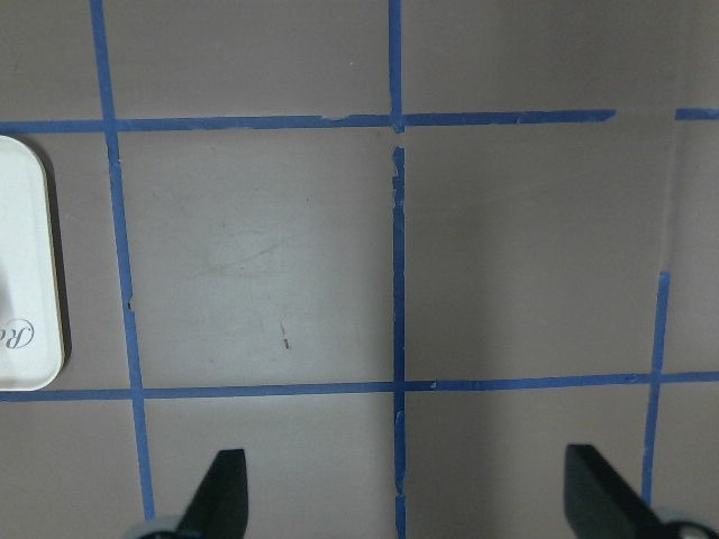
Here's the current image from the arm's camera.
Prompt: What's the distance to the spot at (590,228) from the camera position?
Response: About 461 mm from the camera.

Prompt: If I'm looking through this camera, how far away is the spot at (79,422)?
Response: 485 mm from the camera.

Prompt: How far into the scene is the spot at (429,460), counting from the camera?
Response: I'd say 501 mm.

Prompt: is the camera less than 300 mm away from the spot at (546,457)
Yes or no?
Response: no

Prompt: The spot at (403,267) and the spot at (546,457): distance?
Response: Just about 234 mm.

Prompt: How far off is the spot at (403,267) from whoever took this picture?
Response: It's 464 mm away.

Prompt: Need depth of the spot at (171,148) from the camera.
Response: That's 440 mm.

